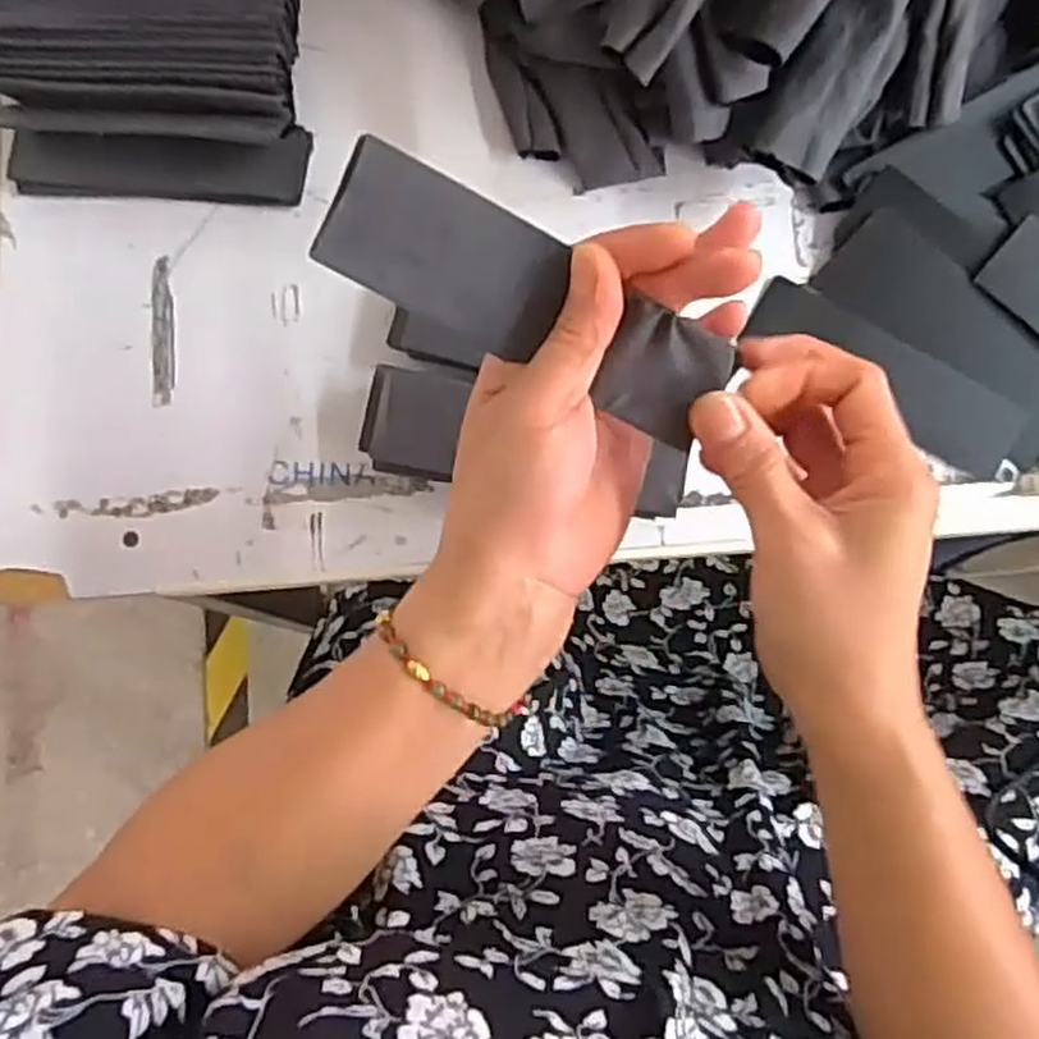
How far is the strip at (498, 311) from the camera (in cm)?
31.4
